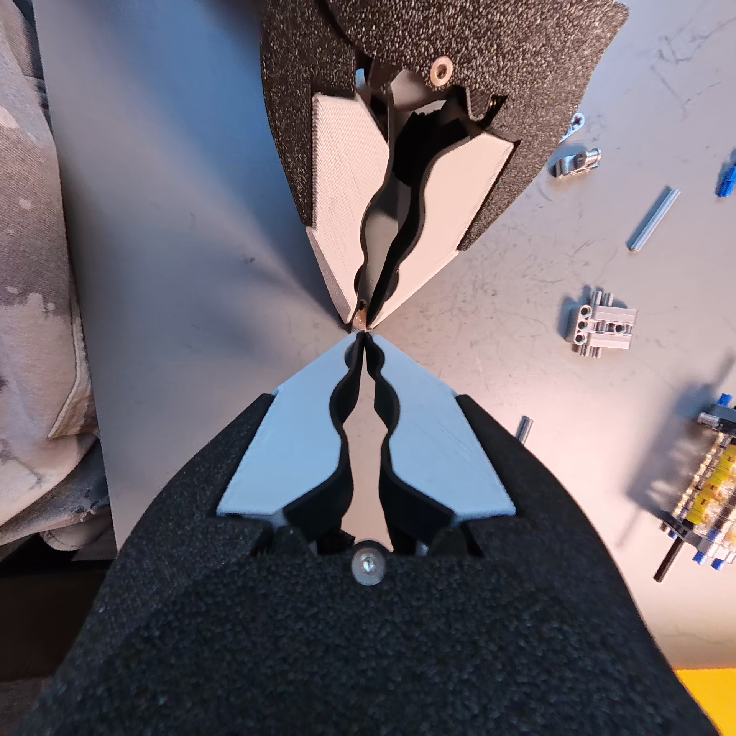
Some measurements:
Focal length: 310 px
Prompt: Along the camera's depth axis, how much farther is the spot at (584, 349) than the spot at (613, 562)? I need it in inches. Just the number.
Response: 5.3

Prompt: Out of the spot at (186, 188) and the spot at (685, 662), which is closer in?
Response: spot at (186, 188)

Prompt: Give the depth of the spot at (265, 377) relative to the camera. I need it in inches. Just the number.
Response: 7.2

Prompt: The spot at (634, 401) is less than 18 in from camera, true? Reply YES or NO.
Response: YES.

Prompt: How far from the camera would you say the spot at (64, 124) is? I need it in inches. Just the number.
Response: 5.9

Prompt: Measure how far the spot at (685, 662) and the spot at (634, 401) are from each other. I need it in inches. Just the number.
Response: 9.2

